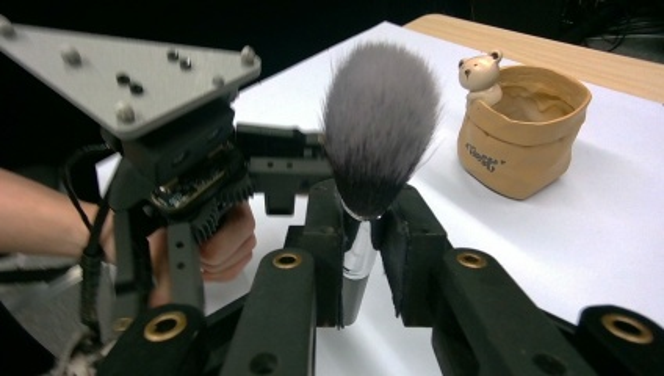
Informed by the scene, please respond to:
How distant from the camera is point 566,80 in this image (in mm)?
242

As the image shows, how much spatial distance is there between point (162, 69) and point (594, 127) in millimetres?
348

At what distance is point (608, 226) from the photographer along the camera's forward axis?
23.7cm

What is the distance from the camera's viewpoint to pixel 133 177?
0.158m

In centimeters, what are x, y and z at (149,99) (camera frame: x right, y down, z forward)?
(-6.9, -3.3, 12.8)

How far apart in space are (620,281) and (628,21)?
1816 millimetres

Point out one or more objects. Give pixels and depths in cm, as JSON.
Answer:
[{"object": "cup", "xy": [520, 133], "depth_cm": 22.5}]

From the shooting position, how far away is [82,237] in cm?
26.1

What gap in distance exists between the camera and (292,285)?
61 mm

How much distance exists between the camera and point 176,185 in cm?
16.1

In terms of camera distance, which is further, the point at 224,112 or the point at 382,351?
the point at 382,351

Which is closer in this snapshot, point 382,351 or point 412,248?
point 412,248

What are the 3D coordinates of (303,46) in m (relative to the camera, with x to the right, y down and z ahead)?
(-0.076, -0.378, 0.909)

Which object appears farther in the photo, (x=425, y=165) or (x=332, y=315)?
(x=425, y=165)

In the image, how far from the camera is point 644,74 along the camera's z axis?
1.210ft

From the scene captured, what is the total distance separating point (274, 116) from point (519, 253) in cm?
32.2

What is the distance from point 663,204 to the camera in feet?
0.785
